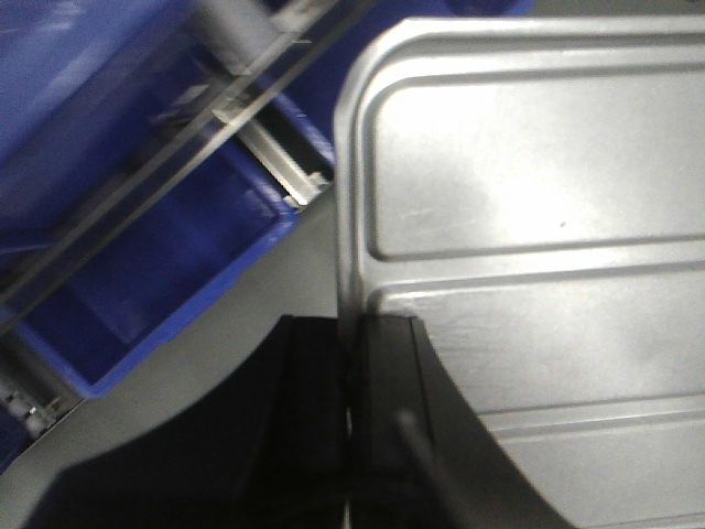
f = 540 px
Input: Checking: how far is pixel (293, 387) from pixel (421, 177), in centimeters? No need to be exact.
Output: Approximately 5 centimeters.
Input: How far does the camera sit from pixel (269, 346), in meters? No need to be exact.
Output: Approximately 0.10 meters.
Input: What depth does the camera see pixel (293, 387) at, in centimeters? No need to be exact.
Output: The camera is 9 centimeters from pixel (293, 387).
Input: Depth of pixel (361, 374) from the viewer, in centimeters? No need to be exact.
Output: I'd say 9 centimeters.
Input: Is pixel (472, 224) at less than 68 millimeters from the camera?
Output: No.
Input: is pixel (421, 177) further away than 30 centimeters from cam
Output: No.
